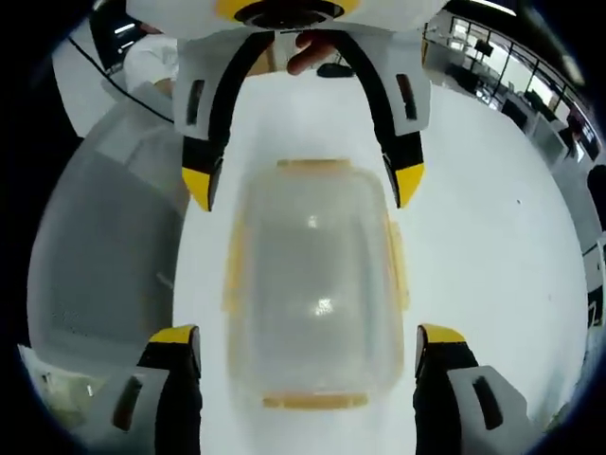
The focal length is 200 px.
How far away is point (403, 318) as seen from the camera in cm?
17.3

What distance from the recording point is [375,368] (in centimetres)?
15.4

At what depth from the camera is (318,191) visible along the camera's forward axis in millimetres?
239

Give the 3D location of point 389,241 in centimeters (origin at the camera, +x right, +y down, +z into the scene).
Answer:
(9.2, 0.8, 20.9)

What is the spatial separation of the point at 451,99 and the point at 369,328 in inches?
27.56

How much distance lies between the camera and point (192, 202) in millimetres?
241

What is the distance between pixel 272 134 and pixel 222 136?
0.224m

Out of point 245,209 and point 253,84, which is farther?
point 253,84

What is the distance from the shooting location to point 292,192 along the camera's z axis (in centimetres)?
24.0

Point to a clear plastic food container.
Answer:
[313,284]

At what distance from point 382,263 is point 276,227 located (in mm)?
121

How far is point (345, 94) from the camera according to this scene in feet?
1.167

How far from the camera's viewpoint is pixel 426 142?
0.284 metres

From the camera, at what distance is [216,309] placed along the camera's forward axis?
18.5 cm

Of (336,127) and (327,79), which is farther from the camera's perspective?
(327,79)

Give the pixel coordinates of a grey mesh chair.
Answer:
(104, 228)

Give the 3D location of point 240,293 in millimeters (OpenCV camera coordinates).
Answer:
(-68, 61, 192)

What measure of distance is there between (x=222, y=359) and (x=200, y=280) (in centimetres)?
9.1
